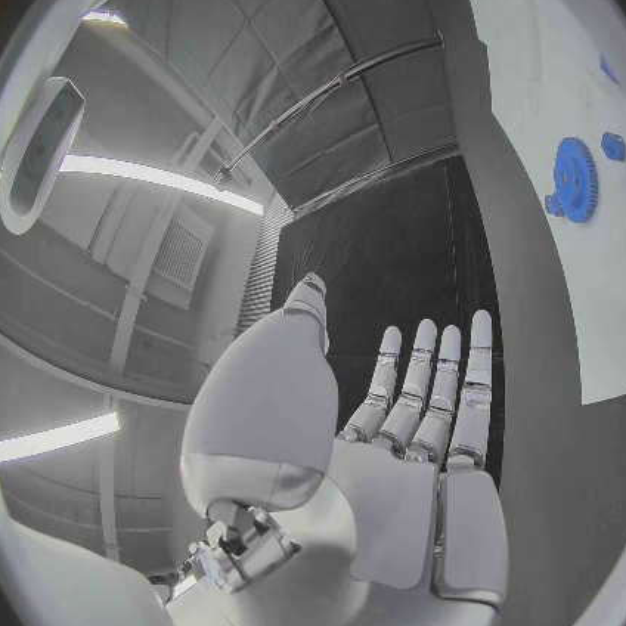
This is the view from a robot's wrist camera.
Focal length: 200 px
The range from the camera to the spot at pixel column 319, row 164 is 1.18 metres.
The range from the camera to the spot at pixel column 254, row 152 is 1.21 metres.
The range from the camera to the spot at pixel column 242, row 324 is 1.50 metres.
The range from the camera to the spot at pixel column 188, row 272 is 1.80 metres.
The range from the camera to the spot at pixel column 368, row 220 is 0.96 metres.
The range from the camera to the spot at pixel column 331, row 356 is 0.88 metres.
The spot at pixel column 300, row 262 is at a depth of 1.20 metres.
